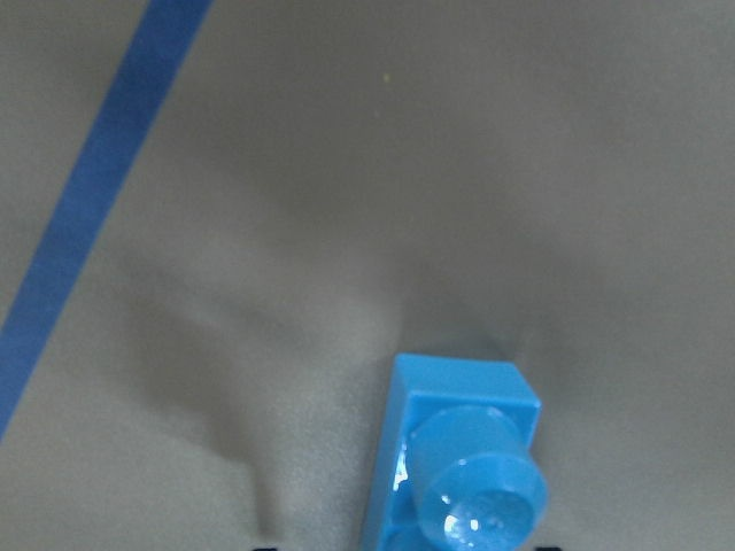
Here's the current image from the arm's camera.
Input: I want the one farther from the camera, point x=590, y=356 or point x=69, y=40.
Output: point x=590, y=356
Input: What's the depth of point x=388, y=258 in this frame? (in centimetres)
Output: 13
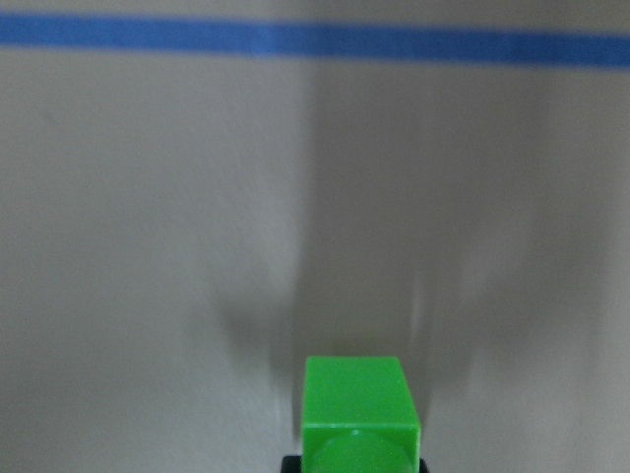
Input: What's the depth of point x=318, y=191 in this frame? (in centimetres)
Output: 15
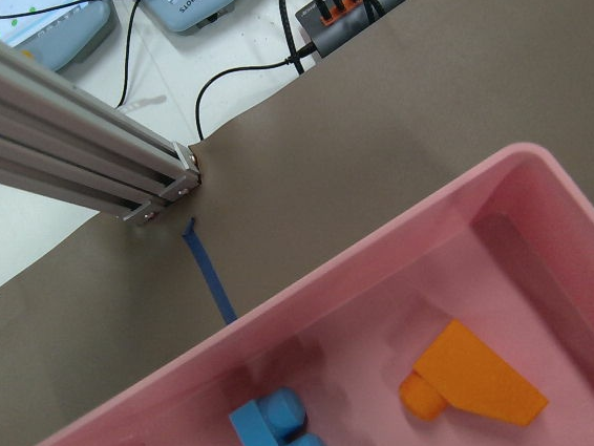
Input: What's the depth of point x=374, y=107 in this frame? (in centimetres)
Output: 35
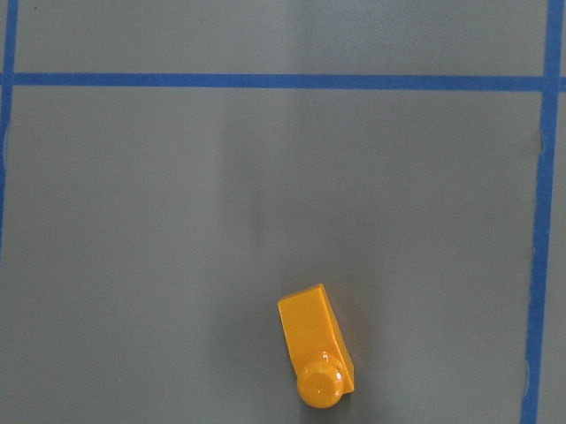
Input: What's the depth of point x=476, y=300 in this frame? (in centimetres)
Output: 27
